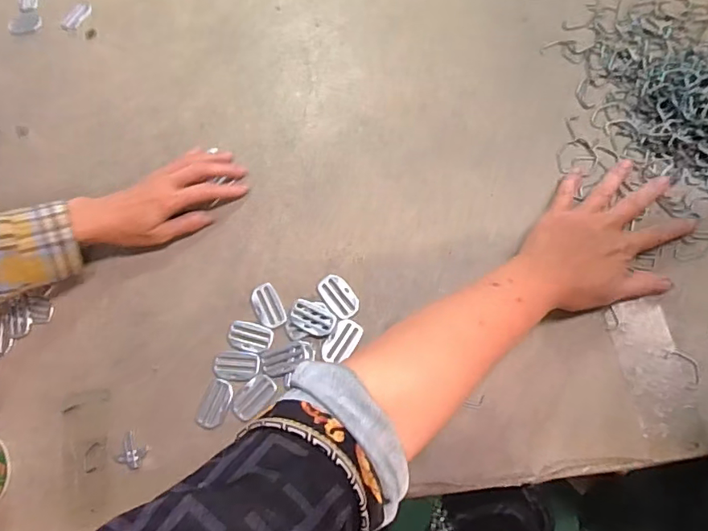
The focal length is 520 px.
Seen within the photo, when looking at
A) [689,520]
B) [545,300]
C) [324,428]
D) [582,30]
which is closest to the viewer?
[324,428]

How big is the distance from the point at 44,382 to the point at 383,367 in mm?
378

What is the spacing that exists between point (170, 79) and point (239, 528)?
21.23 inches

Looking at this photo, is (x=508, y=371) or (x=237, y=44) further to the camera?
(x=237, y=44)

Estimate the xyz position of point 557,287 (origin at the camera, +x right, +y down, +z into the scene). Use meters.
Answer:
(0.159, 0.018, 0.421)

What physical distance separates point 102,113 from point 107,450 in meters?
0.382

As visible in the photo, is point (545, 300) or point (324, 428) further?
point (545, 300)

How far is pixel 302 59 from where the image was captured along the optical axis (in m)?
0.588

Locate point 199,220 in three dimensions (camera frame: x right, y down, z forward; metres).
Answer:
(-0.164, -0.046, 0.531)

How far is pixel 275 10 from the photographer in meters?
0.616

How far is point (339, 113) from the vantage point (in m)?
0.562

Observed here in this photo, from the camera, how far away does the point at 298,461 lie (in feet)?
0.834

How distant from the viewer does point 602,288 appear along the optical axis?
1.451 feet

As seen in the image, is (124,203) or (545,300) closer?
(545,300)

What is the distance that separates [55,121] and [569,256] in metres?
0.577

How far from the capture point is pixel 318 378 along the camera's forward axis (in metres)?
0.302

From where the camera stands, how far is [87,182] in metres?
0.569

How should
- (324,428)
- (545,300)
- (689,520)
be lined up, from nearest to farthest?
(324,428) < (545,300) < (689,520)

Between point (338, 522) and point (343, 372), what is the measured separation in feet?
0.269

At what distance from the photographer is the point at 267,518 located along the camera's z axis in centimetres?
22.8

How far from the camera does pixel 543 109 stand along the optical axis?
0.539 m

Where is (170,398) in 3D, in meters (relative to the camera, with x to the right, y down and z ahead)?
(-0.179, 0.130, 0.482)

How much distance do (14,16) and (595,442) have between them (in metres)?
0.833
